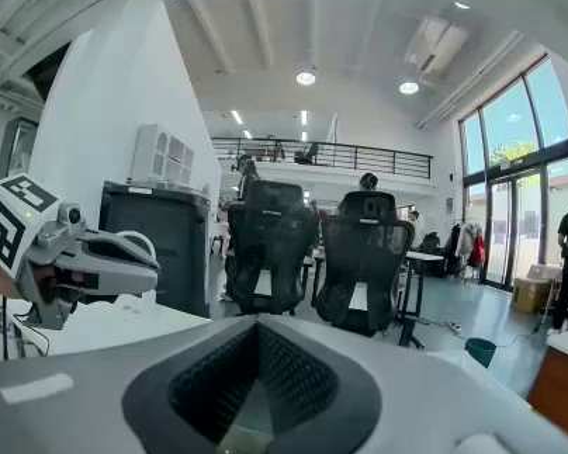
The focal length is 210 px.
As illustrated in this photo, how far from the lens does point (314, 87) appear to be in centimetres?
545.6

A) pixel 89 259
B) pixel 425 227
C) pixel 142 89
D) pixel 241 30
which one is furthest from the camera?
pixel 425 227

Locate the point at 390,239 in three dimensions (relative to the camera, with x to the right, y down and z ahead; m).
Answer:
(0.588, 0.074, 1.131)

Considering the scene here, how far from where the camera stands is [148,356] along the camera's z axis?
6.1 cm

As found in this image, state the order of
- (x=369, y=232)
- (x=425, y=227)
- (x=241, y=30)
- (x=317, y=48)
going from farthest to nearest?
(x=425, y=227) > (x=317, y=48) > (x=241, y=30) > (x=369, y=232)

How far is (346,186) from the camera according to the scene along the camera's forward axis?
591.8cm

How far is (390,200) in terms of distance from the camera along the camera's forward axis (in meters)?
1.13

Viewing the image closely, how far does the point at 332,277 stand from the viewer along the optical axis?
1.30 metres

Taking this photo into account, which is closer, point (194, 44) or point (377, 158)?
point (194, 44)

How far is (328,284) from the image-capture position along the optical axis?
1.31 metres

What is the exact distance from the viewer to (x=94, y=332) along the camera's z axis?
0.49 meters

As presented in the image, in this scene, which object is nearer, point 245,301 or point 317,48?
point 245,301

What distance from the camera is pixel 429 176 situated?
5824mm

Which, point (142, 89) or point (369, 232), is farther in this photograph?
point (142, 89)

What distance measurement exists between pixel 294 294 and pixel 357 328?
425 mm

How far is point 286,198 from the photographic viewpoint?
1123mm

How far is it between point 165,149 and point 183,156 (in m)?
0.48

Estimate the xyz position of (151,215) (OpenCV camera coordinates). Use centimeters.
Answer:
(-66.7, -5.0, 94.3)

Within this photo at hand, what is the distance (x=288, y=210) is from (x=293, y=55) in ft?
19.02

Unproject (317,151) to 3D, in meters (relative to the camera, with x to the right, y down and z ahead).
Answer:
(1.006, -2.230, 6.026)

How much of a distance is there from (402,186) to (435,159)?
149.8 cm

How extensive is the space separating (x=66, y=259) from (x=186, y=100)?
11.865 ft

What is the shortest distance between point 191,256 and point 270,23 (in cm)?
552.6
